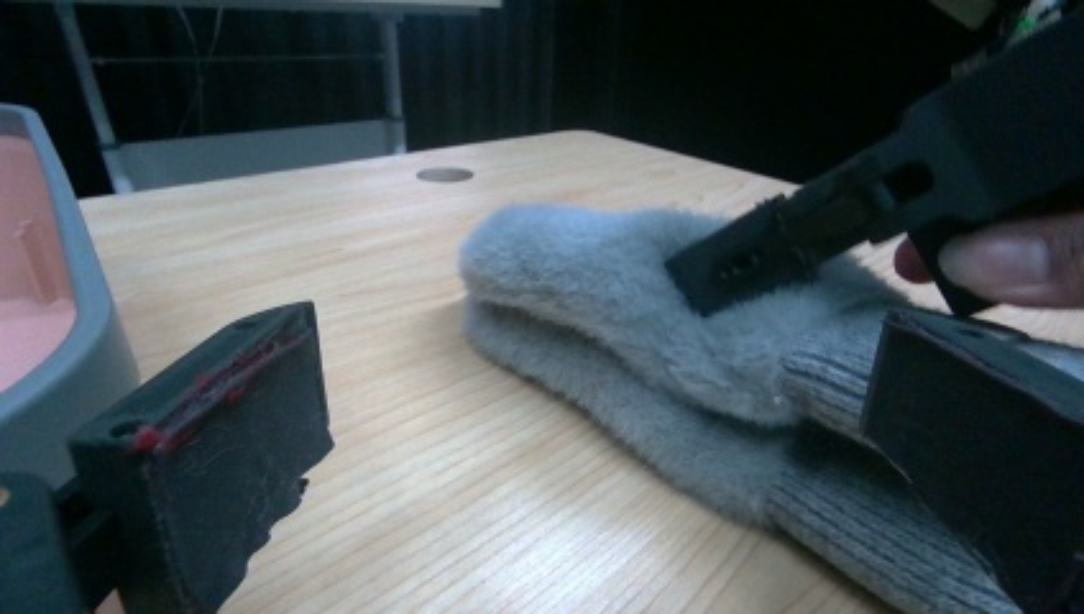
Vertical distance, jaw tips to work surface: 7.6 cm
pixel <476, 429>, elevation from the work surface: 0.0 cm
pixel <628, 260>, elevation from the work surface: 6.1 cm
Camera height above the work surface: 13.7 cm
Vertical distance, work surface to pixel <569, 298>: 4.6 cm
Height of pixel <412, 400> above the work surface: 0.0 cm
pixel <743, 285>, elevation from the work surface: 6.5 cm
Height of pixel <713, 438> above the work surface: 1.8 cm
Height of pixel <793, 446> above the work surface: 2.3 cm
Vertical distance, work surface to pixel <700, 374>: 3.8 cm
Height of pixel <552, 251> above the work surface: 5.8 cm
